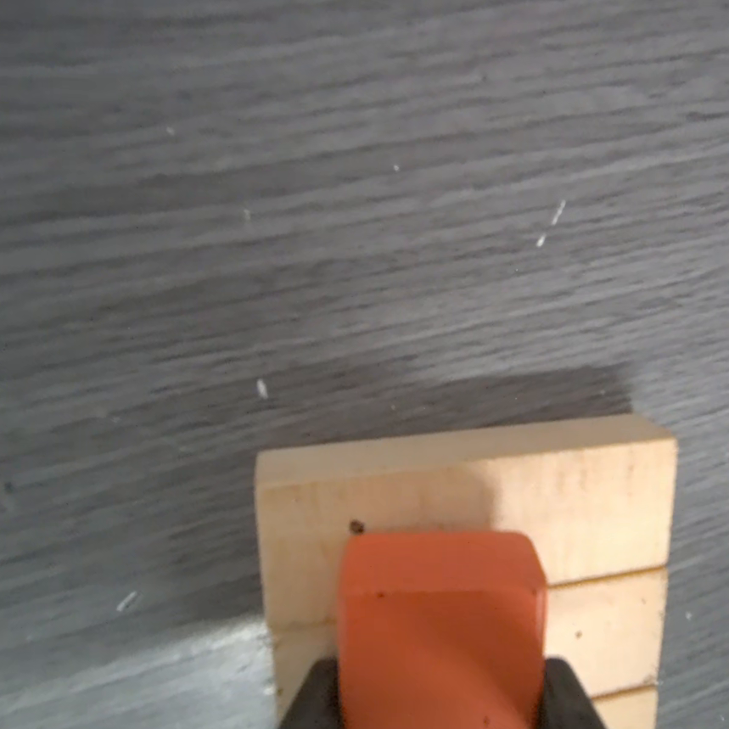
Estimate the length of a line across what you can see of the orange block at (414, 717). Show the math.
Physical span ~ 2.6 cm
Endpoints: (343, 717), (535, 717)
Span in pixels = 535 - 343 = 192 px
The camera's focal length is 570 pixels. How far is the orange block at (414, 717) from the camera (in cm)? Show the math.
Depth = focal length * physical span / span in pixels = 570 * 2.6 / 192 = 7.7 cm
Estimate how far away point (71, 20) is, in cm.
8.2
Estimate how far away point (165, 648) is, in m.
0.104
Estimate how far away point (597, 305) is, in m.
0.112
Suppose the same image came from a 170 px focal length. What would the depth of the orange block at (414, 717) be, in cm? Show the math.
Depth = focal length * physical span / span in pixels = 170 * 2.6 / 192 = 2.3 cm
